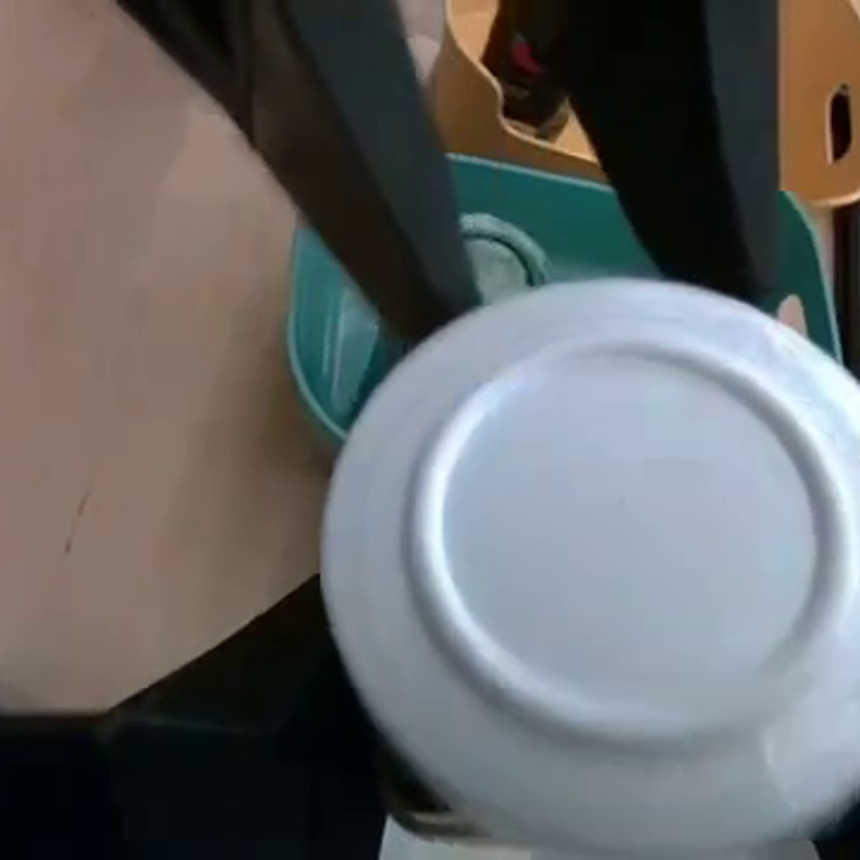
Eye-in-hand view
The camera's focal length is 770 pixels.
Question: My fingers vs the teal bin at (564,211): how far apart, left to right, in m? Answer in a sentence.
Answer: The TCP must translate sideways to align with the teal bin at (564,211), by 0.023 m to the right.

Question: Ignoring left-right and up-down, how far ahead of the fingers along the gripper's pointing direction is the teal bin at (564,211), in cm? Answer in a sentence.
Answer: The forward offset of the teal bin at (564,211) from the gripper's fingertips along the tool axis is 26.4 cm.

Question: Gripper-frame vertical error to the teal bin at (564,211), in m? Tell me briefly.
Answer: Shift 0.024 m up.

